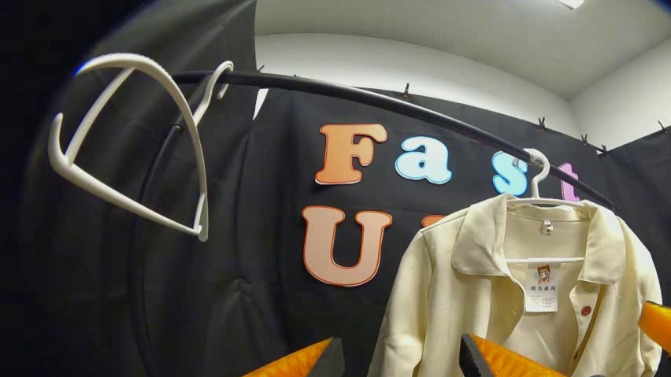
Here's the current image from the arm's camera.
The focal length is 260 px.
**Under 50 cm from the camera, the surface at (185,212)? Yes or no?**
No.

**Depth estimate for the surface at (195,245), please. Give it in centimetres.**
It's 67.6 cm away.

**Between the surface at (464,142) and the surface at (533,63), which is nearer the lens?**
The surface at (464,142), it seems.

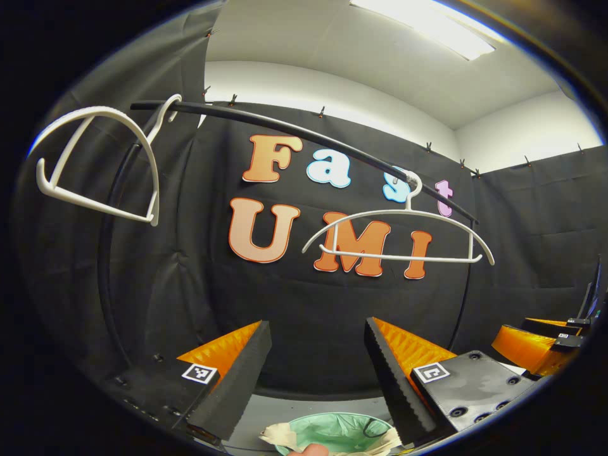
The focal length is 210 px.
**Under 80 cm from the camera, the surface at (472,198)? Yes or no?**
No.

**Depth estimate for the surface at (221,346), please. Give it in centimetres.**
It's 10.9 cm away.

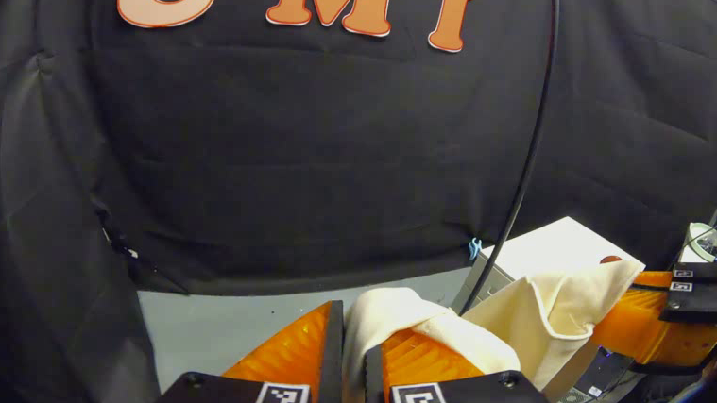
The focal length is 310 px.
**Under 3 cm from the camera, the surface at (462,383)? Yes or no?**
No.

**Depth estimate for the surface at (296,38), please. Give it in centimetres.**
It's 62.0 cm away.

